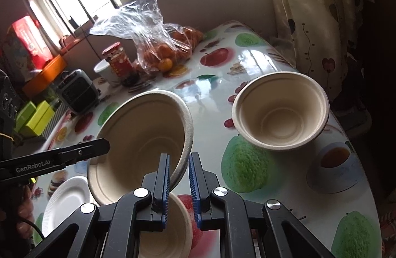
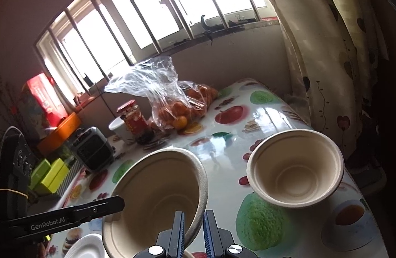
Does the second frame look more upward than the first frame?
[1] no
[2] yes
[2]
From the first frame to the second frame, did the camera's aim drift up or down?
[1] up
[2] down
[1]
